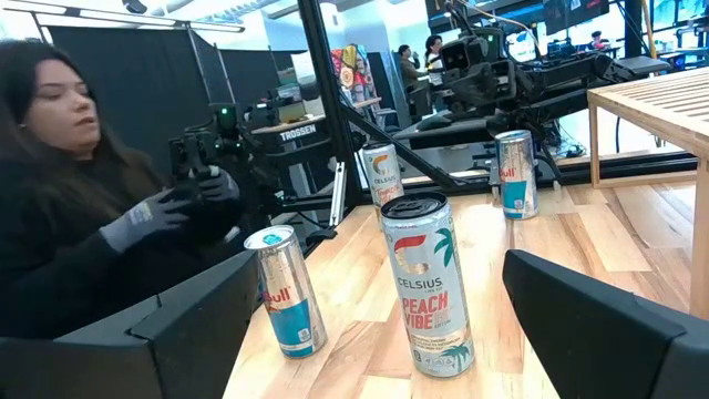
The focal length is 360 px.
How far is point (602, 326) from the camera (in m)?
0.071
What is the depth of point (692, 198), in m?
0.507
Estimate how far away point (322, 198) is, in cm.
89.0
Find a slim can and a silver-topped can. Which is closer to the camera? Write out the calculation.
Slim can: at (417, 217), depth ≈ 26.9 cm
Silver-topped can: at (515, 145), depth ≈ 54.0 cm
Compare the depths: 26.9 < 54.0
Answer: slim can
